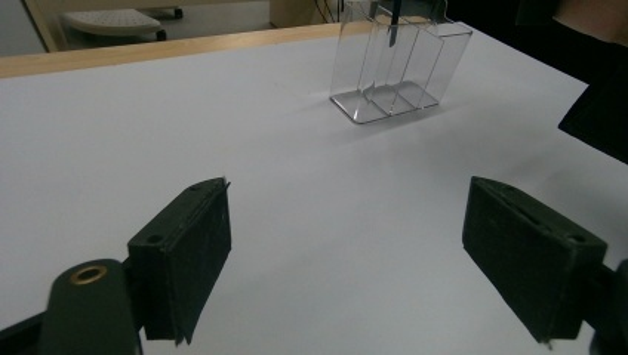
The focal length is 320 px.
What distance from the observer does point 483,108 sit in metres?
0.388

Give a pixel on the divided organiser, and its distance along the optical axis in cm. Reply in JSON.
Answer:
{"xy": [393, 73], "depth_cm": 30.1}

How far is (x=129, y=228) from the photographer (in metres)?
0.215

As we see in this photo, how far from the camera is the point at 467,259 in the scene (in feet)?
0.753

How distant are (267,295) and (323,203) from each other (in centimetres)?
8.5

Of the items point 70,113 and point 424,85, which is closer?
point 70,113

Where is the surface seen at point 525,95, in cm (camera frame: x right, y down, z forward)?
(28.2, -11.0, 42.7)

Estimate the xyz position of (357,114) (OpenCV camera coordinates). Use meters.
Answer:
(0.043, -0.063, 0.323)

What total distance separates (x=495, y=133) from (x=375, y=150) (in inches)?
5.91

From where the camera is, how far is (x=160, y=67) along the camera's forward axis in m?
0.366

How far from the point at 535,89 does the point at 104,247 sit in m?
0.532

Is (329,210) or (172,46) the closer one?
(329,210)

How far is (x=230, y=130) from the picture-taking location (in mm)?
301

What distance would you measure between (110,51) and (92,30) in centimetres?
146.7

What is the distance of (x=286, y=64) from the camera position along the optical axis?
408mm

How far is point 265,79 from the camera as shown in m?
0.376

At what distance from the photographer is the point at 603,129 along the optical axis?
0.223 m

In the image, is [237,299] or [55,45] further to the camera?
[55,45]
